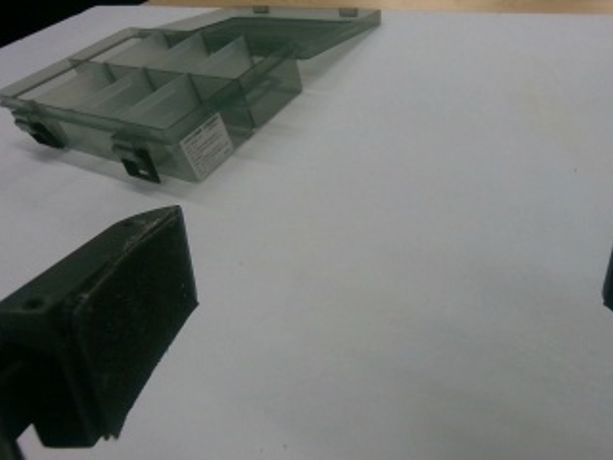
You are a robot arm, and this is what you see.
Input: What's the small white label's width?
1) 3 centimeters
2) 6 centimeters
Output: 1) 3 centimeters
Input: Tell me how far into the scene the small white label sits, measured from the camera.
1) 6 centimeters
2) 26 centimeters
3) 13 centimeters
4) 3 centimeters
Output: 2) 26 centimeters
